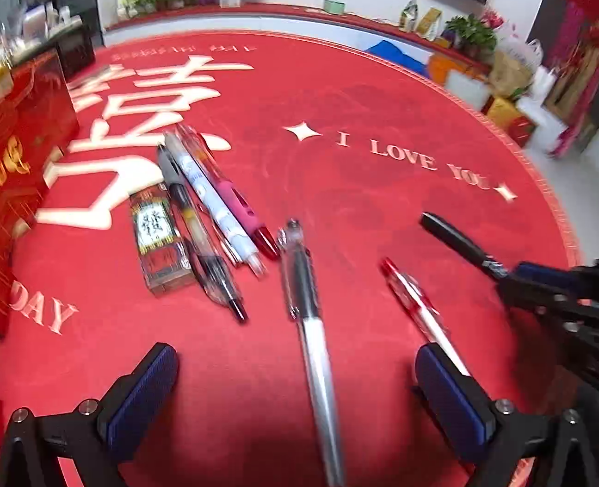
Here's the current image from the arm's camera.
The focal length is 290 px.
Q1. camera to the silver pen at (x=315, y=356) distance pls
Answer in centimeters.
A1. 11.1 centimeters.

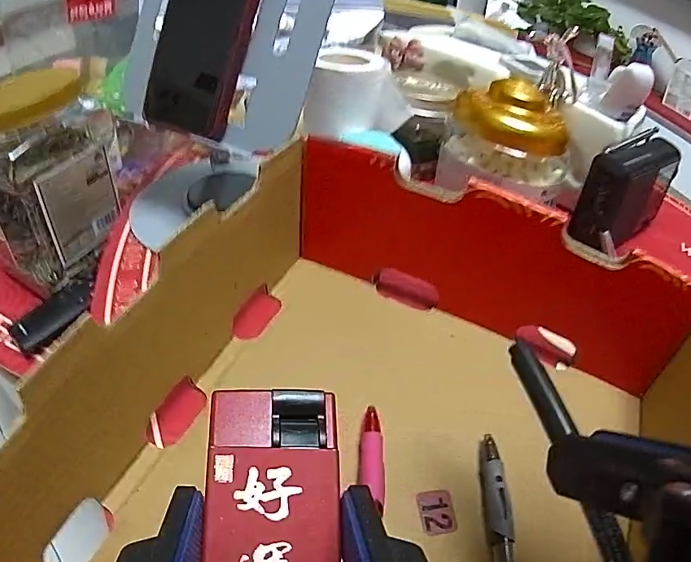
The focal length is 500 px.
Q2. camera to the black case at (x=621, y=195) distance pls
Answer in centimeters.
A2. 33.2 centimeters.

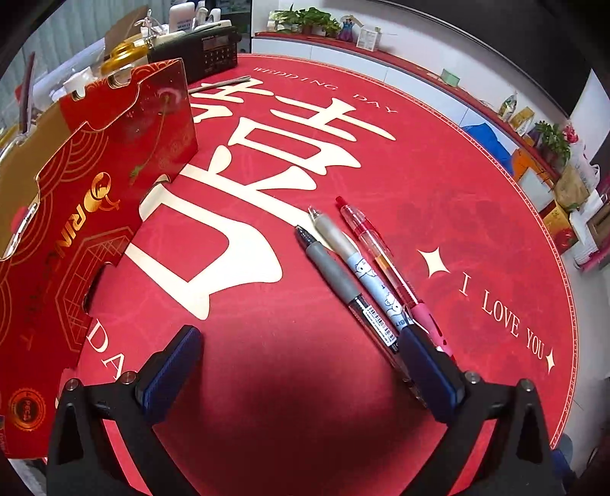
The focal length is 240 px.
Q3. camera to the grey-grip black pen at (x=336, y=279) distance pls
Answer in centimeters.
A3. 12.7 centimeters.

